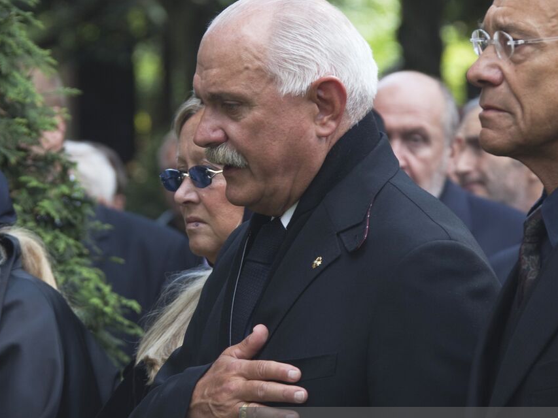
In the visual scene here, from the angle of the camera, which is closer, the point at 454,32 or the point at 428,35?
the point at 428,35

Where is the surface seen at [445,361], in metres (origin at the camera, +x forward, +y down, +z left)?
(2.57, 0.35, -0.38)

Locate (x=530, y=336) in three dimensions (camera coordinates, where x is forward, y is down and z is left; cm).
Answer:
(236, 27, -53)

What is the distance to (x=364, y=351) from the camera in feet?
8.56

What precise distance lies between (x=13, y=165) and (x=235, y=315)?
1928 millimetres

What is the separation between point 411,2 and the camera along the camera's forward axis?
12037mm

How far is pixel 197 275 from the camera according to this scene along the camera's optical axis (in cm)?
395

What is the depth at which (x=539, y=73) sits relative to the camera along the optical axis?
8.32 ft

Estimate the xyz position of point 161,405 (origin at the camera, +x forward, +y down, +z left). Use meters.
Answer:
(2.93, 0.52, 0.31)

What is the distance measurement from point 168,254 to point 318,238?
367cm

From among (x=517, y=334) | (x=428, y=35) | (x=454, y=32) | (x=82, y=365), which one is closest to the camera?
(x=517, y=334)

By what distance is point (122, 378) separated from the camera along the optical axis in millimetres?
3881

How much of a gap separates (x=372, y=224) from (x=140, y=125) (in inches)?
900

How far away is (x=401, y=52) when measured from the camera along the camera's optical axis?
12095 mm

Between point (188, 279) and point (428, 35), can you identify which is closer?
point (188, 279)

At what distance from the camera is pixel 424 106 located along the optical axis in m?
6.17

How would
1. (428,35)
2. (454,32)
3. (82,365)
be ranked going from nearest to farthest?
1. (82,365)
2. (428,35)
3. (454,32)

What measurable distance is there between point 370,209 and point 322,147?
0.22 metres

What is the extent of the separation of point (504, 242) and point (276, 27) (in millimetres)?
3344

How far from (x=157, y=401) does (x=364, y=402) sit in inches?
24.8

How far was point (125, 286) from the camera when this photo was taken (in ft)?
20.7

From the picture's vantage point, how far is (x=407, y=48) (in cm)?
1187

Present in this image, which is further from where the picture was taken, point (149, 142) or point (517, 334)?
point (149, 142)
